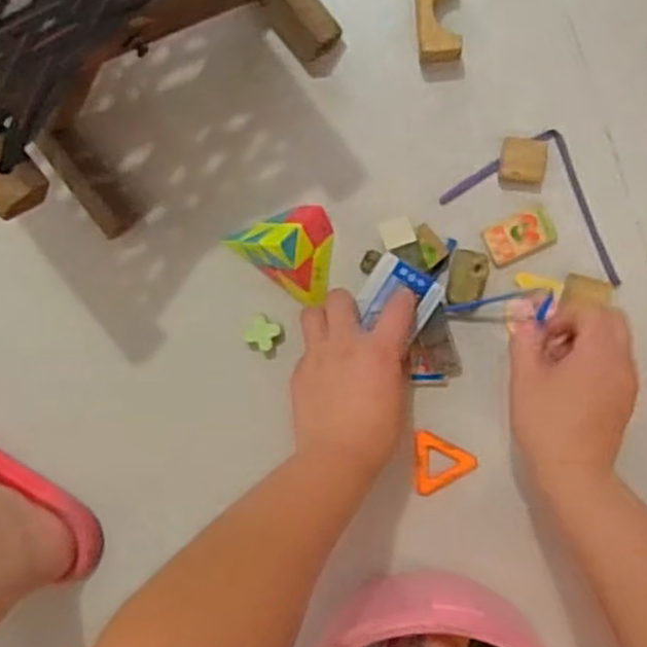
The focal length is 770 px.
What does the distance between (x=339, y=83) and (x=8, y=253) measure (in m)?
0.306

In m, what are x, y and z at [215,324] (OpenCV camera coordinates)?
(-0.088, 0.001, 0.627)

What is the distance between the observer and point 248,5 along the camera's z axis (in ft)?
1.960

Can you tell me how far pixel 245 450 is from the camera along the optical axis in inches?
24.63

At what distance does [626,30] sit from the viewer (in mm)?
584

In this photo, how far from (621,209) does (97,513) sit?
0.489 metres

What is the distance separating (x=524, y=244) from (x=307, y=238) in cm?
16.7

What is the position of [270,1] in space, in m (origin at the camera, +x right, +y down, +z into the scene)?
(-0.040, -0.240, 0.586)

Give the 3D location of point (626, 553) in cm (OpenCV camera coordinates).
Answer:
(16.4, 12.5, 41.6)

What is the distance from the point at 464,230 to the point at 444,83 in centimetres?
11.2

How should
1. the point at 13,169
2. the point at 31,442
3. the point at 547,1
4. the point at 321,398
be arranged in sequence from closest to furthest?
1. the point at 13,169
2. the point at 321,398
3. the point at 547,1
4. the point at 31,442

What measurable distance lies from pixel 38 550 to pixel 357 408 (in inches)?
11.17

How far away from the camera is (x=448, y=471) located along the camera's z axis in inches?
24.06

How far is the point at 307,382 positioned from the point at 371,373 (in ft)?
0.160

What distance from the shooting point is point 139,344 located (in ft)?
2.092

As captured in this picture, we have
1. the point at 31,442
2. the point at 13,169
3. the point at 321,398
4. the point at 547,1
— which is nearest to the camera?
the point at 13,169

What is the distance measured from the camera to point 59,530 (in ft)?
2.021

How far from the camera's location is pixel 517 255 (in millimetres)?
596

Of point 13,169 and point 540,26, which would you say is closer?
point 13,169

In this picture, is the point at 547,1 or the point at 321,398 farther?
the point at 547,1

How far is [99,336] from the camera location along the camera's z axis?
25.16 inches

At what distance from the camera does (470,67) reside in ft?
1.951
